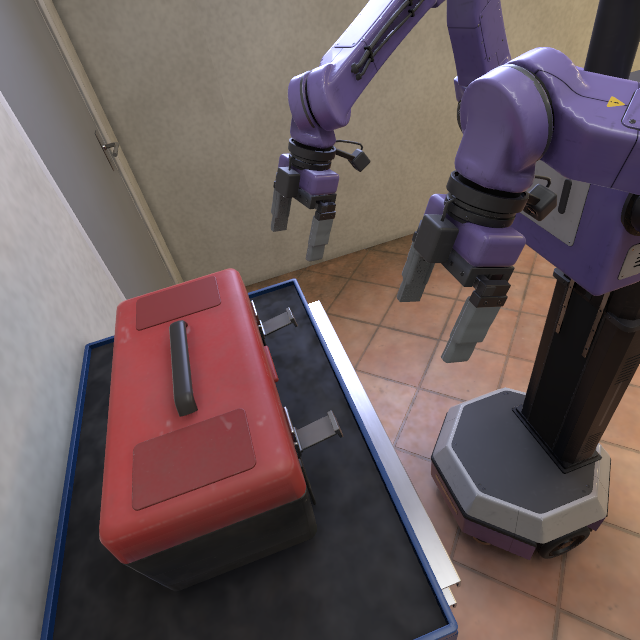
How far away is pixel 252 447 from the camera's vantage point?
456 millimetres

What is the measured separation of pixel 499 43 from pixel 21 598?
1077mm

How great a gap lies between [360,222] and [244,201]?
70.2 centimetres

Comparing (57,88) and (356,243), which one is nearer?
(57,88)

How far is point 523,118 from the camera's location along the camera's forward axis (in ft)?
1.02

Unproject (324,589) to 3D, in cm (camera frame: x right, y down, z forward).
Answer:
(0.5, 31.8, 51.1)

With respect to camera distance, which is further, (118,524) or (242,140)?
(242,140)

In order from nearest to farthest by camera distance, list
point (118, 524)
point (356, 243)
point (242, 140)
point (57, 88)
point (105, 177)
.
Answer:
point (118, 524), point (57, 88), point (105, 177), point (242, 140), point (356, 243)

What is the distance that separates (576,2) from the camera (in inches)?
84.44

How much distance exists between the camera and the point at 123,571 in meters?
0.56

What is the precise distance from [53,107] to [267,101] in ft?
3.28

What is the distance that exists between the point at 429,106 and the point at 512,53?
484mm

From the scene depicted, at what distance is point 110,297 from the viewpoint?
3.785 feet

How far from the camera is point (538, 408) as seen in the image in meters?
1.30

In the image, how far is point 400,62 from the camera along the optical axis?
2.07 m

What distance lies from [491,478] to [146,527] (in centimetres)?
113.2

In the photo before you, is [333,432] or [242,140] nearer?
[333,432]

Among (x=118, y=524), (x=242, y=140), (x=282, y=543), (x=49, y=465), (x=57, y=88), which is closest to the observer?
(x=118, y=524)

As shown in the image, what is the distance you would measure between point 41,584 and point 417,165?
242.2cm

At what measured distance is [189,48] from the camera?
5.875 ft

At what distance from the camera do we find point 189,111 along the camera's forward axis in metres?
1.94

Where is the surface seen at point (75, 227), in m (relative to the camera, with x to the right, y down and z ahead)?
(-0.603, -0.228, 1.068)

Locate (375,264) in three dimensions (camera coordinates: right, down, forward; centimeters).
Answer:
(32.8, -32.8, 255.8)
